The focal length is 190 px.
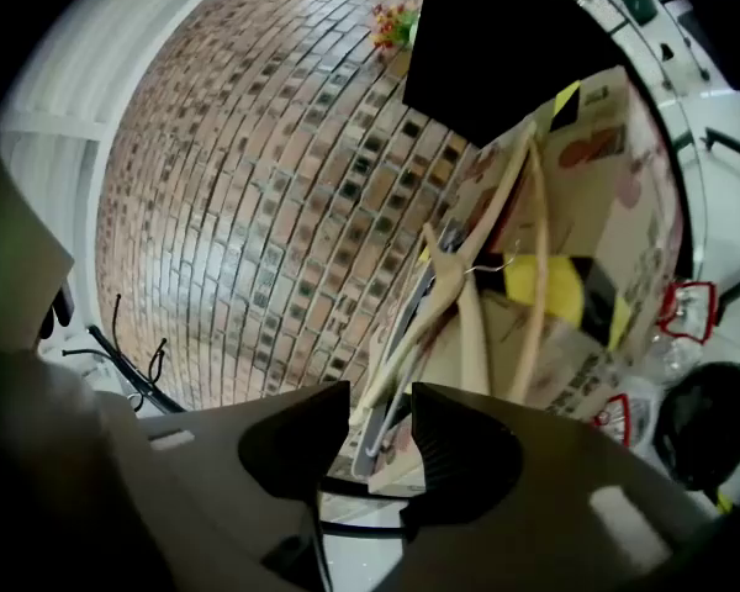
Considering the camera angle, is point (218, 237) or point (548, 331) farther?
point (218, 237)

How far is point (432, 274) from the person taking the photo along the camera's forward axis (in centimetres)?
33.6

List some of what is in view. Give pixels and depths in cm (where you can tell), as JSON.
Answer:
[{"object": "cardboard box", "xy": [600, 216]}, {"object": "brick wall", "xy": [254, 204], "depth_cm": 43.4}, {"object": "white hanger", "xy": [445, 285]}, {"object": "wooden clothes hanger", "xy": [408, 339]}]

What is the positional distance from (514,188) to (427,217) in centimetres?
25.5

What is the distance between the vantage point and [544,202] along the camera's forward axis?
13.9cm

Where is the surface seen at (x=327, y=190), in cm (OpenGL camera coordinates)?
(-10.9, 26.1, -42.6)

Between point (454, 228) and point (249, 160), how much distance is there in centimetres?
54.5

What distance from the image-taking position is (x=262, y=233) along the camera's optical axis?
1.506 ft

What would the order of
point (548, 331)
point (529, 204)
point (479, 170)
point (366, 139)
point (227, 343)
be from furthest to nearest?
point (227, 343) > point (366, 139) > point (479, 170) > point (529, 204) > point (548, 331)

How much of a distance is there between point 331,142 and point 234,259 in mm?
413

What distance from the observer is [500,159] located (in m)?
0.26

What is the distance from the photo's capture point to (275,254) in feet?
1.57

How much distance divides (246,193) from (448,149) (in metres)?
0.55

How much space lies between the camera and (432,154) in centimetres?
38.9

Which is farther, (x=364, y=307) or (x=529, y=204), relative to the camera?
(x=364, y=307)

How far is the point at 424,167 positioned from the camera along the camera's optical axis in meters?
0.40

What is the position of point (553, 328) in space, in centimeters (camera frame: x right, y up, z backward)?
(13.5, -2.5, -10.2)

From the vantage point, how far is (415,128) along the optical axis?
1.206 feet
